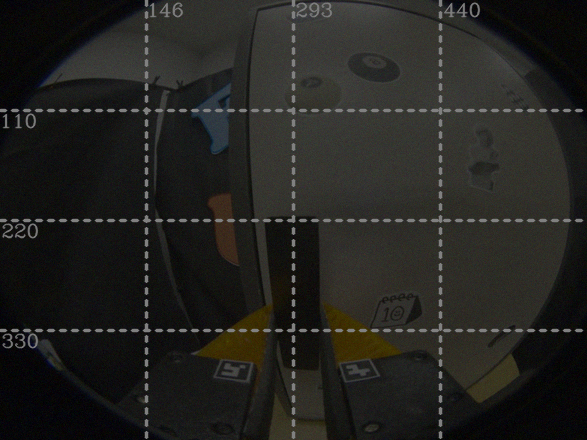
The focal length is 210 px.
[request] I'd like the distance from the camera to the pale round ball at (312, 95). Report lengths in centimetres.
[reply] 14.1cm
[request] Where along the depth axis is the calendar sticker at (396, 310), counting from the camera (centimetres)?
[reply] 14.8cm
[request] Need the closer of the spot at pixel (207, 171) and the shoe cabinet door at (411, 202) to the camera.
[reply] The shoe cabinet door at (411, 202)
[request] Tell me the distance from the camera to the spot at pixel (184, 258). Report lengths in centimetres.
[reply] 88.0cm
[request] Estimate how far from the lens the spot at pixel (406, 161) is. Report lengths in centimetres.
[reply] 13.2cm
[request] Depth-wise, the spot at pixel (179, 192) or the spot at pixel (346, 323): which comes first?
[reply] The spot at pixel (346, 323)
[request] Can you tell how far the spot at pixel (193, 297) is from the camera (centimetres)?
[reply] 88.9cm
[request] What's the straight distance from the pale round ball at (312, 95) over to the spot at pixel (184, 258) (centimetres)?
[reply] 95.8cm
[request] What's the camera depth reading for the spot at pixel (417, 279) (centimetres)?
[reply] 14.2cm
